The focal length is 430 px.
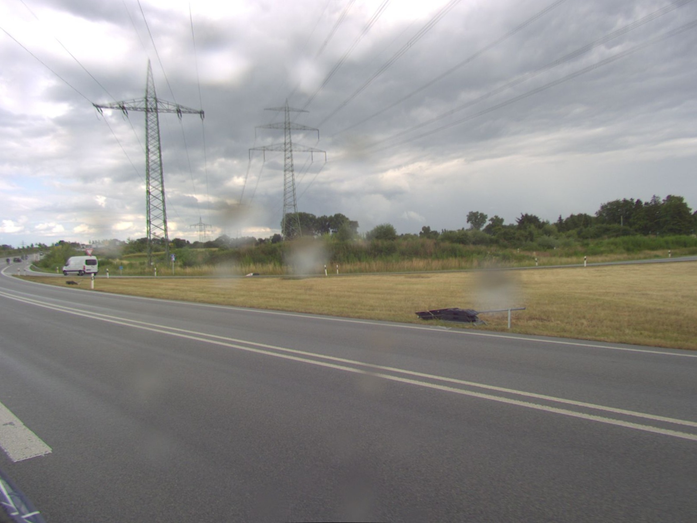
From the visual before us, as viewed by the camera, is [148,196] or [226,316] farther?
[148,196]

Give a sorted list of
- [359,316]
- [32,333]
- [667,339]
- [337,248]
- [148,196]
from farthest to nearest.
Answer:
[148,196]
[337,248]
[359,316]
[32,333]
[667,339]

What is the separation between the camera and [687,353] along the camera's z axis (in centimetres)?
705

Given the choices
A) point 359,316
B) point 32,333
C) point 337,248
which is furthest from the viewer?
point 337,248

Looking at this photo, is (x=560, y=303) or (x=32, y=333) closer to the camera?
(x=32, y=333)

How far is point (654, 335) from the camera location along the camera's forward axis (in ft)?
29.9

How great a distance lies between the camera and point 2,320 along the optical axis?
12.5 meters

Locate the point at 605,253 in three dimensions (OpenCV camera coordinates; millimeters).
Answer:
(39784, -1180, 68098)

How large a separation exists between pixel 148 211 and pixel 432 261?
45.3 metres

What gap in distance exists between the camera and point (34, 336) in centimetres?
966

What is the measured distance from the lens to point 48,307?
1725 centimetres

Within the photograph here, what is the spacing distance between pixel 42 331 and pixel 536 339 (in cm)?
1118

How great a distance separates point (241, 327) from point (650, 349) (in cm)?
838

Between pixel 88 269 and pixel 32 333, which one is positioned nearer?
pixel 32 333

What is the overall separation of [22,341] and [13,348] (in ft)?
3.08

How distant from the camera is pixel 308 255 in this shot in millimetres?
60344

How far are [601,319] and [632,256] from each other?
6348 centimetres

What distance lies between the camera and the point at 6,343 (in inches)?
339

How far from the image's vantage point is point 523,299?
1606cm

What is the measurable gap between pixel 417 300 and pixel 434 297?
1.37 m

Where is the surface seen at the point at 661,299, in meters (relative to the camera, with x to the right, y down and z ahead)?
(10.61, 1.25, 14.98)

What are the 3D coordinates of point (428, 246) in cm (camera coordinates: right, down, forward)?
(1110, -202, 6088)

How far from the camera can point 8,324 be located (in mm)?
11656
